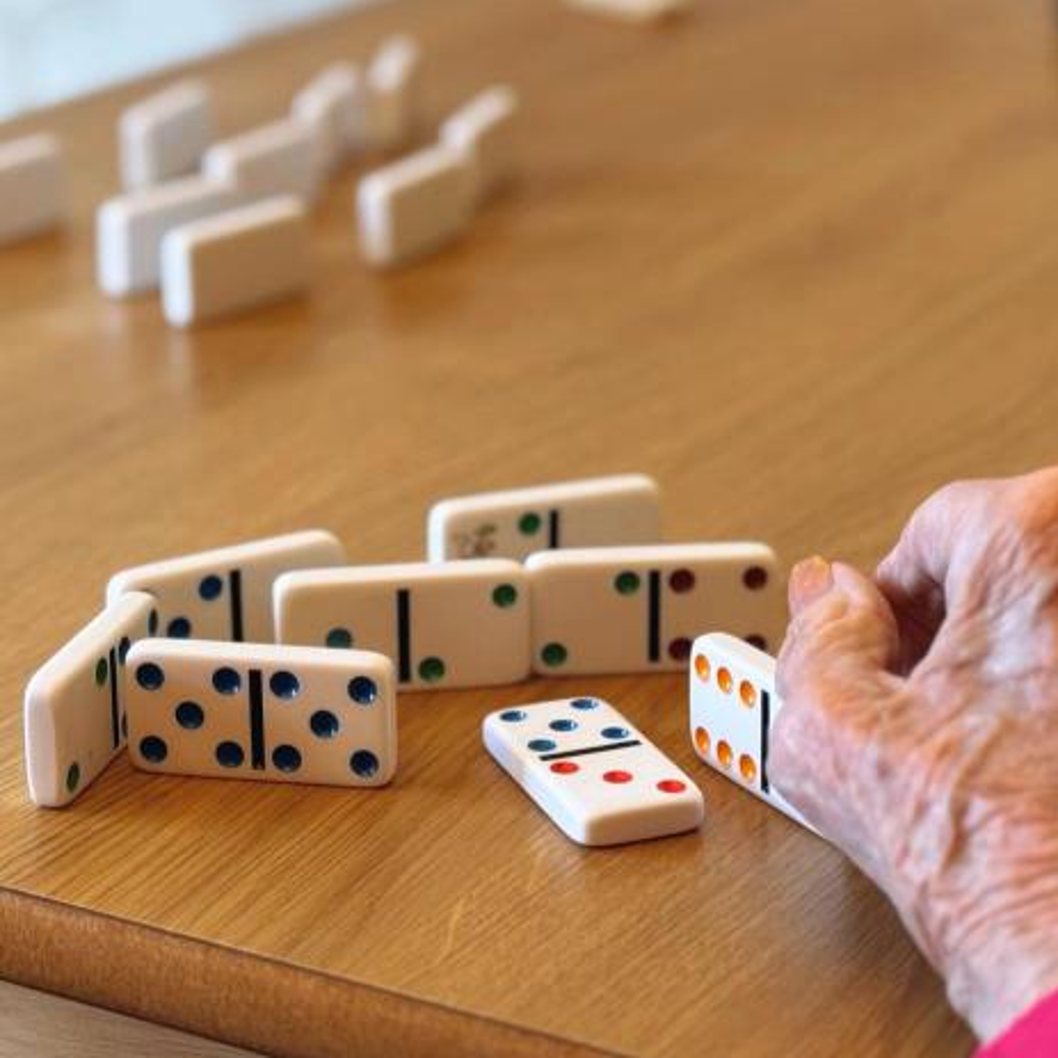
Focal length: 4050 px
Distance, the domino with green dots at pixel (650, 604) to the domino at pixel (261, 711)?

0.083 meters.

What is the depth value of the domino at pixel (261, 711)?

0.730 meters.

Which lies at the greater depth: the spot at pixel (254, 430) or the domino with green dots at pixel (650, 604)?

The spot at pixel (254, 430).

